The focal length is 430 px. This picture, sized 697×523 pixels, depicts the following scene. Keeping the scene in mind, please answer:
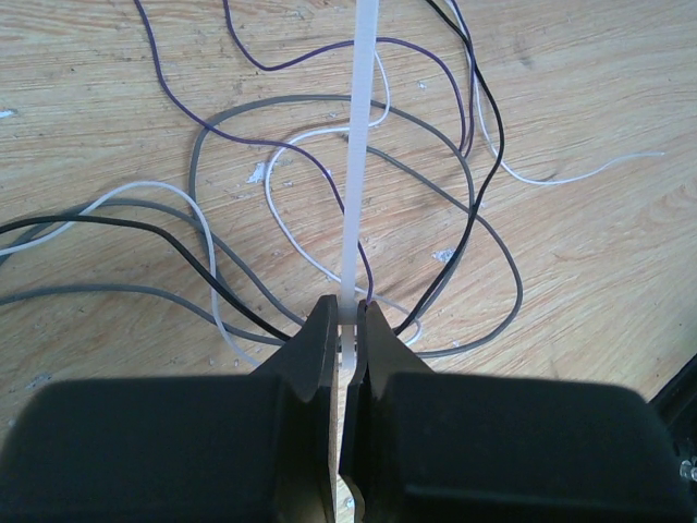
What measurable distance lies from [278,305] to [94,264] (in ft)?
0.26

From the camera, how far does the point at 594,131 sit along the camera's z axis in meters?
0.33

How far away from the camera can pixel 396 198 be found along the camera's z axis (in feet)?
0.80

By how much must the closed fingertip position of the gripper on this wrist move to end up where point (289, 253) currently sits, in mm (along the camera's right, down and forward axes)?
(-23, -22, 63)

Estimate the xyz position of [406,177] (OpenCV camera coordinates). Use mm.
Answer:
(34, -50, 249)

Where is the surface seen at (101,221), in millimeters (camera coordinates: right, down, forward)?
(-104, -17, 177)

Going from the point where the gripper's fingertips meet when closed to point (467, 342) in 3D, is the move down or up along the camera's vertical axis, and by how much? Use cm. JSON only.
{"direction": "down", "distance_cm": 3.0}

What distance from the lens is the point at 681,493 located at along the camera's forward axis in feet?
0.10

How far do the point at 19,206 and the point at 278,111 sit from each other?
0.12m

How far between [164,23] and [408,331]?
19.8cm

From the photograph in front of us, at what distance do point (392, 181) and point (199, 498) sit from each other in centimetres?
22.7

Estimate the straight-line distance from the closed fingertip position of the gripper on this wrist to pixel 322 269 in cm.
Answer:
7.0

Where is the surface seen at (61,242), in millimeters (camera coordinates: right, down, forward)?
(-117, -8, 172)

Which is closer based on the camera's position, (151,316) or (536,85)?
(151,316)

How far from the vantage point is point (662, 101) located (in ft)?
1.25

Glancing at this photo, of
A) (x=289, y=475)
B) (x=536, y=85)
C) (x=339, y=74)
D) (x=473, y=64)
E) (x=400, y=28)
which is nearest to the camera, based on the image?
(x=289, y=475)

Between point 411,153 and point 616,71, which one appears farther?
point 616,71

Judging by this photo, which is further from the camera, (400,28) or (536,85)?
(536,85)

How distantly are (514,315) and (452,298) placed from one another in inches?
1.96

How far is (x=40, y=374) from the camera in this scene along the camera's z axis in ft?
0.53

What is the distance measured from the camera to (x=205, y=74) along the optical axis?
8.14 inches

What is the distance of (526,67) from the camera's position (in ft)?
1.01

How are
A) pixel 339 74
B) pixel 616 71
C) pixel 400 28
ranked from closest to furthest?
1. pixel 339 74
2. pixel 400 28
3. pixel 616 71

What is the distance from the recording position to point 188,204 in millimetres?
195

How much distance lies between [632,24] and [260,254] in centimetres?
39.9

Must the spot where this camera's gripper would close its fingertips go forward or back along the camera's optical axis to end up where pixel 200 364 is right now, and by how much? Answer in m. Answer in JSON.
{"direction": "forward", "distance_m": 0.038}

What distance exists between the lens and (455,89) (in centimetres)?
27.6
